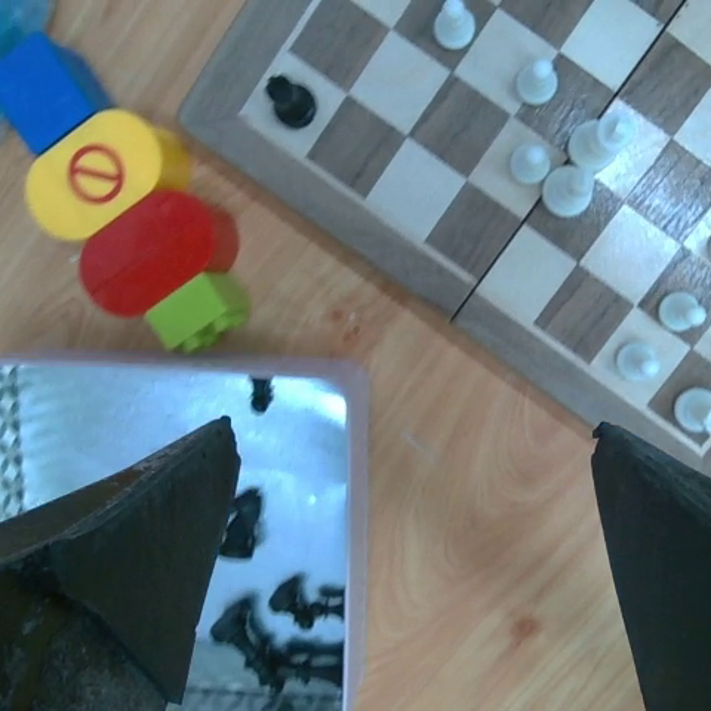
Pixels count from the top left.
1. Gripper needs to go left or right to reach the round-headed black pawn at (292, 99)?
left
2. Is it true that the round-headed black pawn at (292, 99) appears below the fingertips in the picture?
no
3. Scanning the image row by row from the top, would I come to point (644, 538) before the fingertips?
no
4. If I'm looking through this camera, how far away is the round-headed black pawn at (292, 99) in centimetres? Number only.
24.2
